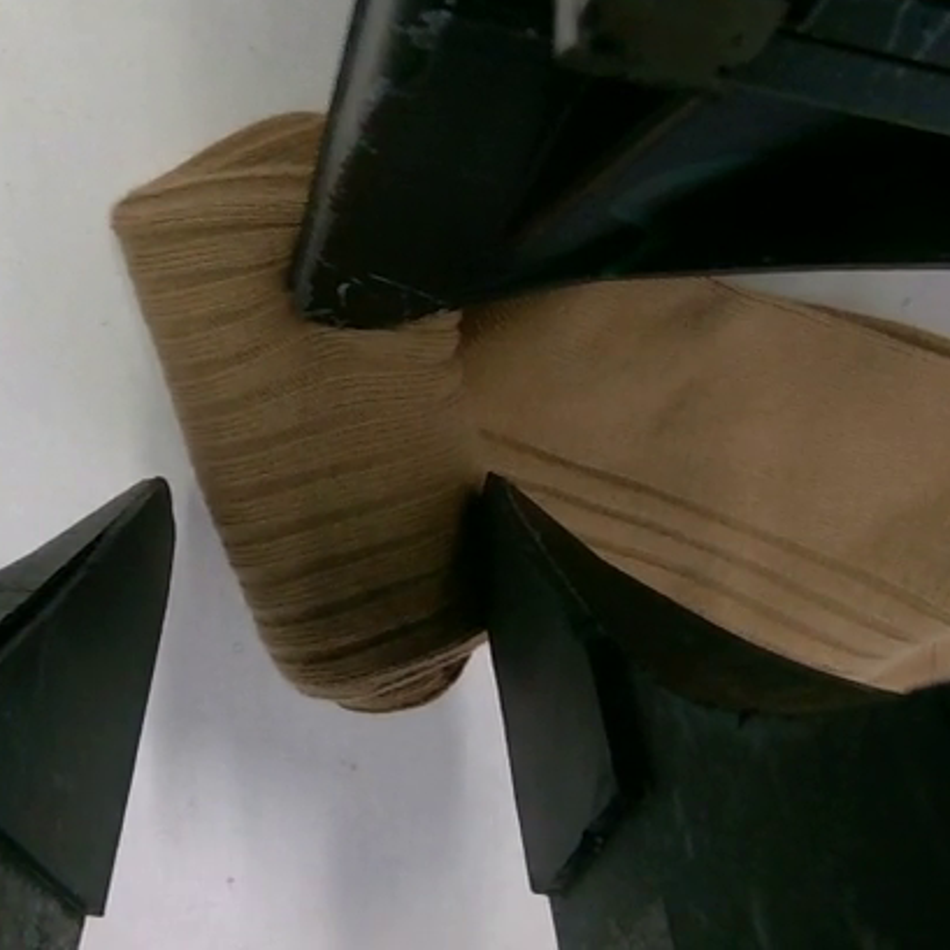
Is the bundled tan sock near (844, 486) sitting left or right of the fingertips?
Right, that's it.
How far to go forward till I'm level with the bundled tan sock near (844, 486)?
About 1.1 cm along the axis.
